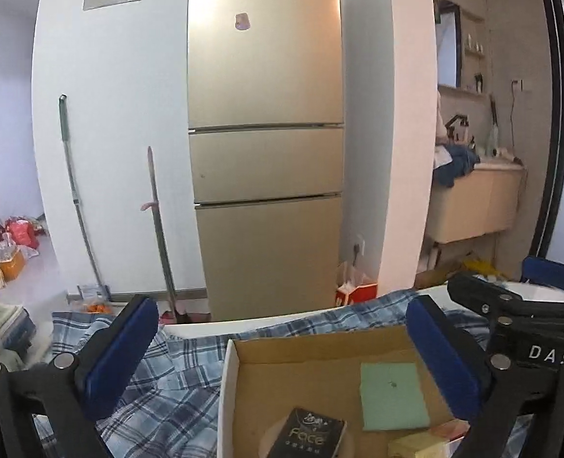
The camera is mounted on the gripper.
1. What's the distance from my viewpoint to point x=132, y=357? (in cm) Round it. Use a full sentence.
The distance between the lens and point x=132, y=357 is 8 cm.
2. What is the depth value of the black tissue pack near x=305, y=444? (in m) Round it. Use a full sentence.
The black tissue pack near x=305, y=444 appears at a camera distance of 0.19 m.
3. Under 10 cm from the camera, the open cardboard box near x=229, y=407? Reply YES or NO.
NO
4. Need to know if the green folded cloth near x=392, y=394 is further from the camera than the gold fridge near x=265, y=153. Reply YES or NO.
NO
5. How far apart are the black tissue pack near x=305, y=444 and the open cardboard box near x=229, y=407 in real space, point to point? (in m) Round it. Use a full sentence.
The actual distance between the black tissue pack near x=305, y=444 and the open cardboard box near x=229, y=407 is close to 0.09 m.
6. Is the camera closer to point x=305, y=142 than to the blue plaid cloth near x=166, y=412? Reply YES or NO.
NO
